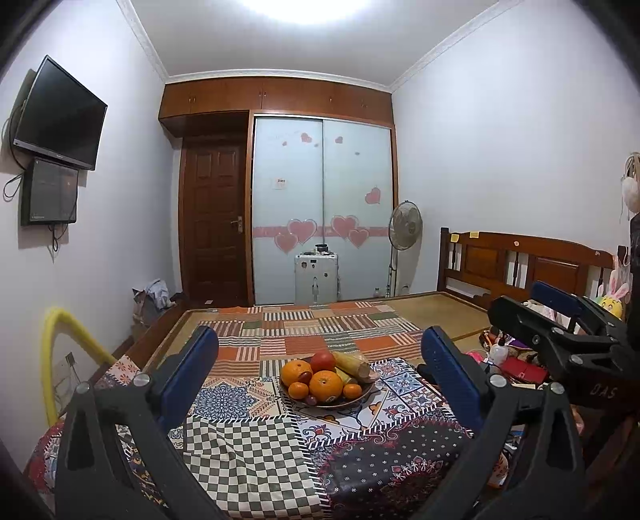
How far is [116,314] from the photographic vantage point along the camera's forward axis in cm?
129.1

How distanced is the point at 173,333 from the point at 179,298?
1884mm

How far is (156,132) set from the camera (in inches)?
74.34

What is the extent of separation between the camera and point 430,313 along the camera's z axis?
1372 millimetres

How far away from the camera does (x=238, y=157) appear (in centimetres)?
268.5

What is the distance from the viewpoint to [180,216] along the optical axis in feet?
8.544

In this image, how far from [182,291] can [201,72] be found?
2.603 m

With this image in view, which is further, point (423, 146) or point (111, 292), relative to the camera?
point (423, 146)

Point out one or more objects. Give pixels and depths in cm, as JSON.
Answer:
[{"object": "striped quilt", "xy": [320, 327], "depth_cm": 123.3}, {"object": "patchwork cloth", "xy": [244, 447], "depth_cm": 28.6}, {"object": "red apple", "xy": [323, 361], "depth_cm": 45.1}, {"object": "brown plate", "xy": [366, 392], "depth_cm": 40.8}, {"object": "wooden headboard", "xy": [516, 263], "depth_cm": 114.0}]

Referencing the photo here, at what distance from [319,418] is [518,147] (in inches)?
64.80

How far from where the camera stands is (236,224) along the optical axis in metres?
2.771

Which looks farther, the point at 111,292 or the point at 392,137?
the point at 392,137

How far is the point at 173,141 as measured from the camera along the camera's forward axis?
241.7 cm

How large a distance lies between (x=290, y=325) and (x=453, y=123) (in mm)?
1886

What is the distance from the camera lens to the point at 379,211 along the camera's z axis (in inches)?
98.70

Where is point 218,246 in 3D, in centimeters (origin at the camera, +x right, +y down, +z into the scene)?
(-122.3, -14.1, 275.2)

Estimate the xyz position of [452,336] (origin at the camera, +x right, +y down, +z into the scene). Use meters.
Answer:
(0.648, 0.385, 1.045)

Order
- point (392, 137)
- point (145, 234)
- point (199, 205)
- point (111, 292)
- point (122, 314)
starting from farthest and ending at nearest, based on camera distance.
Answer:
point (199, 205) → point (392, 137) → point (145, 234) → point (122, 314) → point (111, 292)
